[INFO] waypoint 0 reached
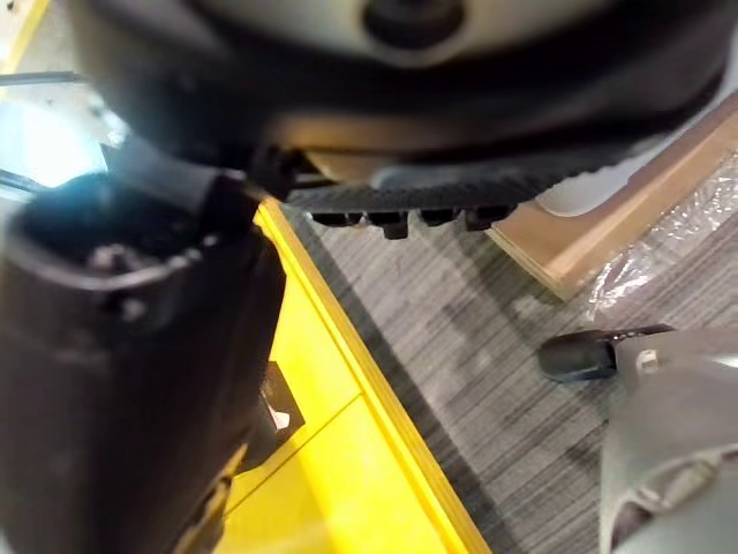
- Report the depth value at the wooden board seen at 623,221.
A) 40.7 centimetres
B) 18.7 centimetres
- A
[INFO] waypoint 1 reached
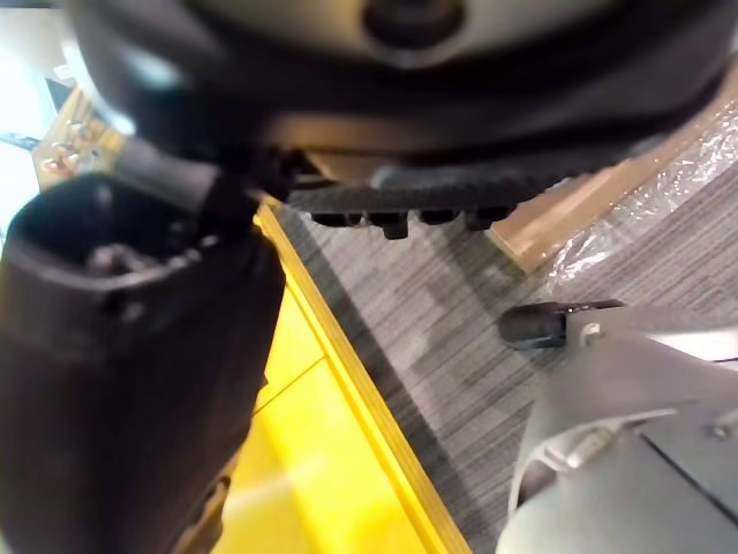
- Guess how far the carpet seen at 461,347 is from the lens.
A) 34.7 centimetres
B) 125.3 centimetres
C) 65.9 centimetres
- C
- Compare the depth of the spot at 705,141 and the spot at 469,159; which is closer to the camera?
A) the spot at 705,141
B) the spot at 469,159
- B
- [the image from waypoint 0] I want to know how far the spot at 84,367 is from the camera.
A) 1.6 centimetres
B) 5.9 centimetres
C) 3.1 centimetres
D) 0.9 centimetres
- B
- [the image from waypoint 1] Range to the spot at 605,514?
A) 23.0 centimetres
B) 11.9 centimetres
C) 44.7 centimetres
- B
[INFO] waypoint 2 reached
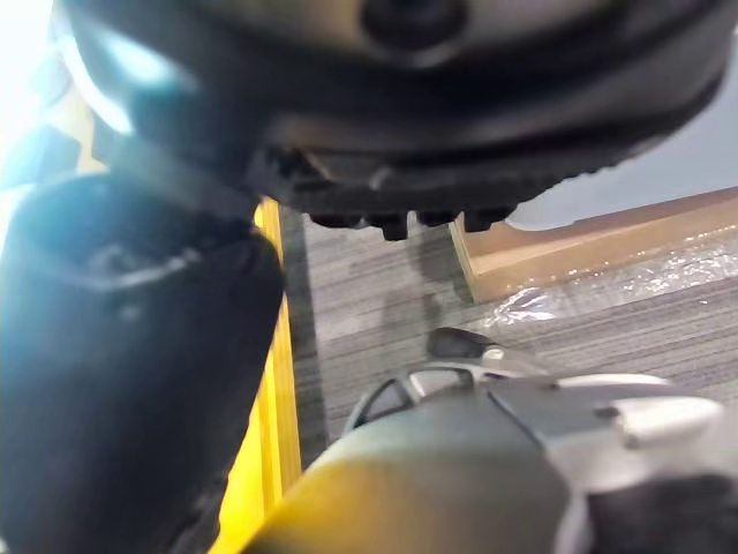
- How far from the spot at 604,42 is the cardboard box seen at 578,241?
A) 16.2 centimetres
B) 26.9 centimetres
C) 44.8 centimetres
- C
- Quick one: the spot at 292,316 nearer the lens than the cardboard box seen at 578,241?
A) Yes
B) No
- B
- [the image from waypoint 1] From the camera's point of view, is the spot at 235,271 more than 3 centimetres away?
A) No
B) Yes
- B
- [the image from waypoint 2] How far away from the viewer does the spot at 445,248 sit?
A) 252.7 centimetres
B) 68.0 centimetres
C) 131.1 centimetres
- B
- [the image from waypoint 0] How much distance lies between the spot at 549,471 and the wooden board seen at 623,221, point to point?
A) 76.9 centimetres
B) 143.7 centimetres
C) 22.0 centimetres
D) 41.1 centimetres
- D
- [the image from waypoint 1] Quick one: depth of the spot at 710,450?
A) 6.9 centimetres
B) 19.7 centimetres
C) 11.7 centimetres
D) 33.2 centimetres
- C
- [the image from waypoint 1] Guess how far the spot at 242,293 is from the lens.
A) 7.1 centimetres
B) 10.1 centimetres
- A
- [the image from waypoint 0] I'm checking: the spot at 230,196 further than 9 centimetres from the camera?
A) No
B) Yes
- A
